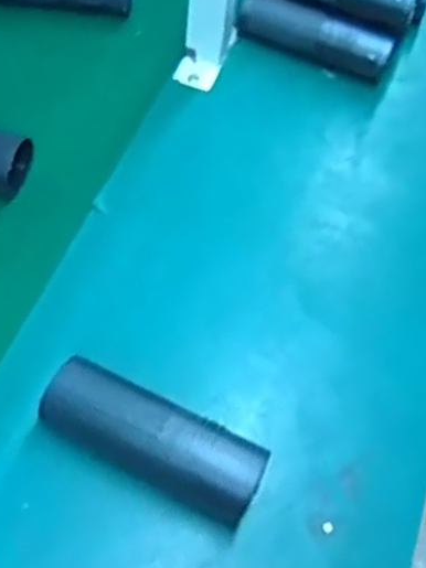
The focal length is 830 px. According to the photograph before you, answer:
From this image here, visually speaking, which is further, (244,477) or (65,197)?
(65,197)

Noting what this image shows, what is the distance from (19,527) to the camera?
625mm

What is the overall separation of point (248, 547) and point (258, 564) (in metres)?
0.013

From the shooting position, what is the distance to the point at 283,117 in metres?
0.807

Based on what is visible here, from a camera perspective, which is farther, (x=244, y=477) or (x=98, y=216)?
(x=98, y=216)

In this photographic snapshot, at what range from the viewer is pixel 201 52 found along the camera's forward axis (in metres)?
0.833

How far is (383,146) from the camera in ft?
2.621

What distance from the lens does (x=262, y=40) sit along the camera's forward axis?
856mm

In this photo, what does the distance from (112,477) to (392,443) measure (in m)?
0.217

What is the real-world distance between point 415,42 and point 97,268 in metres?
0.442

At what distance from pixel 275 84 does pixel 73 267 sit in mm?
284

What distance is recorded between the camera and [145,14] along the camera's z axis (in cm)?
90.2

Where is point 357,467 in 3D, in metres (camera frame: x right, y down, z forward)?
(0.112, 0.140, 0.656)

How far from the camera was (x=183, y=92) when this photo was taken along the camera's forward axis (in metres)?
0.827

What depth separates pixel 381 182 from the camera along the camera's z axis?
78.6 centimetres

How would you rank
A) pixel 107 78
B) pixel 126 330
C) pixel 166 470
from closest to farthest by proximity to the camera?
pixel 166 470
pixel 126 330
pixel 107 78

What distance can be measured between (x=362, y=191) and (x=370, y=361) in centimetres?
17.5

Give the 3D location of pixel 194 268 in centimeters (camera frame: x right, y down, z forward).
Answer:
(-1.6, -1.4, 73.2)

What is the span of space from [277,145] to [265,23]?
0.485 feet

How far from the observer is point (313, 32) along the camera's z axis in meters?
0.829

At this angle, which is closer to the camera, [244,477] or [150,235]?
[244,477]

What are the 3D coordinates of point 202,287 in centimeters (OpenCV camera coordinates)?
(-0.9, 0.2, 72.7)

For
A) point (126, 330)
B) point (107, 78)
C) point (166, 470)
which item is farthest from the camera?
point (107, 78)
